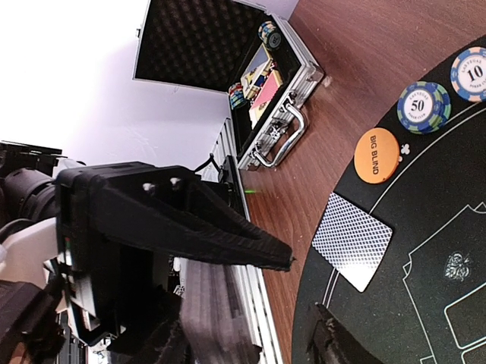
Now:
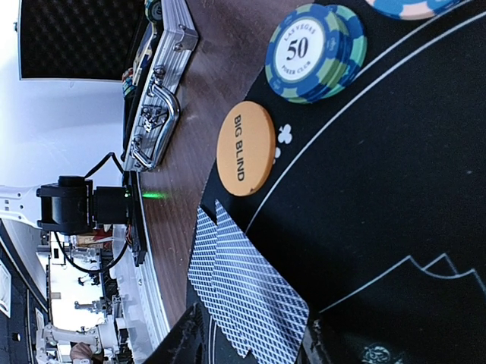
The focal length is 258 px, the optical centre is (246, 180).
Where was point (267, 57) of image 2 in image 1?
[398, 106]
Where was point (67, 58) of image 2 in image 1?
[179, 67]
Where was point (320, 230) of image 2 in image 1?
[425, 198]
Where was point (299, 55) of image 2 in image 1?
[419, 109]
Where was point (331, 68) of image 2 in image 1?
[436, 119]
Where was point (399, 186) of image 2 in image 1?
[463, 174]
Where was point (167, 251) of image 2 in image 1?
[281, 233]
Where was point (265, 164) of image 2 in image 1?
[394, 164]
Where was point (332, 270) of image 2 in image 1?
[432, 217]
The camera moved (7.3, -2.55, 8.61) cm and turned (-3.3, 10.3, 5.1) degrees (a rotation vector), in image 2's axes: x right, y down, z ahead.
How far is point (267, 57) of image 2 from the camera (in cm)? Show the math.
In image 1: (398, 106)
Lens distortion: too large to triangulate
Depth by eye ~ 10.3 cm
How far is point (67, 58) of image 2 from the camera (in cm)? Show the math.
In image 1: (179, 67)
Lens distortion: too large to triangulate
Depth by eye ~ 33.2 cm
